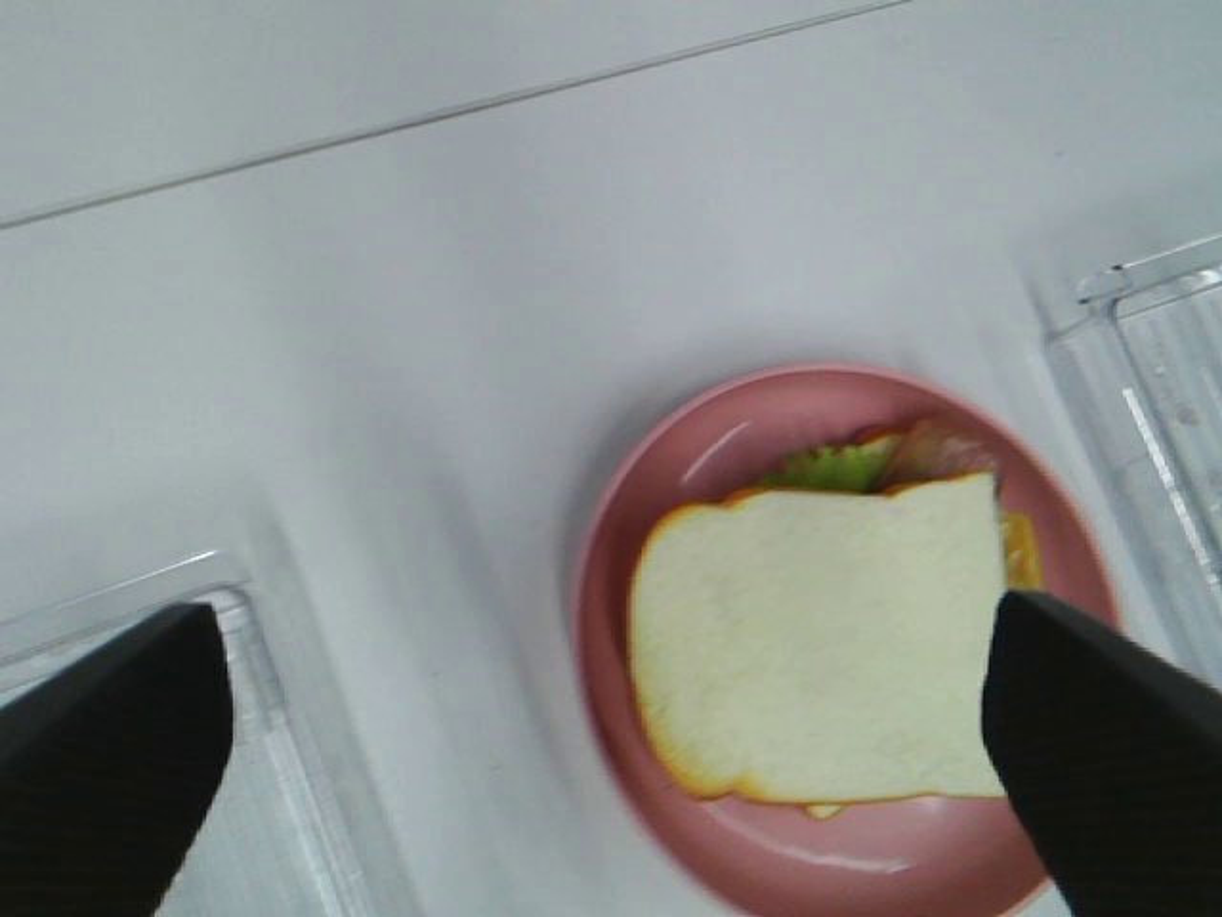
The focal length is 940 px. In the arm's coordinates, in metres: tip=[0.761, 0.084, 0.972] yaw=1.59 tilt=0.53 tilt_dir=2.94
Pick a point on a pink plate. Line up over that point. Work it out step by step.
Pink plate: pixel (913, 858)
Going straight down, the gripper lands at: (515, 593)
Error right in the picture ~ 0.149 m
Error up in the picture ~ -0.095 m
Picture right, in the arm's axes = (cos(yaw), sin(yaw)) = (cos(1.59), sin(1.59)) = (-0.019, 1.000)
Picture up, in the arm's axes = (-sin(yaw), cos(yaw)) = (-1.000, -0.019)
Move = error right * picture right + error up * picture up = 0.149 * (-0.019, 1.000) + (-0.095) * (-1.000, -0.019) = (0.092, 0.151) m
New position = tip + move = (0.761, 0.084) + (0.092, 0.151) = (0.853, 0.235) m
Length of the move = sqrt(0.092**2 + 0.151**2) = 0.177 m
Lined up to begin with (within 0.02 m)? 0.177 >= 0.02, so no
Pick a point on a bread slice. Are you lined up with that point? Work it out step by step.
Bread slice: pixel (812, 629)
Going straight down, the gripper lands at: (515, 593)
Error right in the picture ~ 0.100 m
Error up in the picture ~ -0.010 m
Picture right, in the arm's axes = (cos(yaw), sin(yaw)) = (cos(1.59), sin(1.59)) = (-0.019, 1.000)
Picture up, in the arm's axes = (-sin(yaw), cos(yaw)) = (-1.000, -0.019)
Move = error right * picture right + error up * picture up = 0.100 * (-0.019, 1.000) + (-0.010) * (-1.000, -0.019) = (0.008, 0.100) m
New position = tip + move = (0.761, 0.084) + (0.008, 0.100) = (0.769, 0.184) m
Length of the move = sqrt(0.008**2 + 0.100**2) = 0.100 m
Lined up (within 0.02 m)? 0.100 >= 0.02, so no
